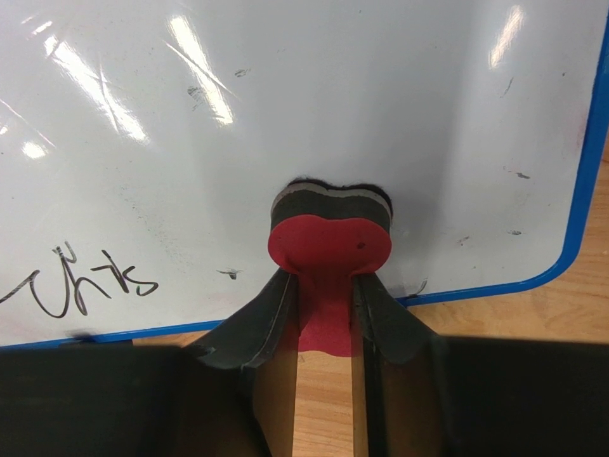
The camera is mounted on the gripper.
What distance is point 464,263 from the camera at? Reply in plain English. That's 6.2 inches.
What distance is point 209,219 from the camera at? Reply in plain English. That's 6.1 inches.
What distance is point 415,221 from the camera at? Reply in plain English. That's 5.9 inches.
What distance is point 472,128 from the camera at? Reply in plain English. That's 5.0 inches.
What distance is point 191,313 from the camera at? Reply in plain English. That's 7.2 inches.
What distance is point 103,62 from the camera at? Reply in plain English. That's 4.8 inches.
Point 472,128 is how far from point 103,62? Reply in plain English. About 4.5 inches, straight-line.
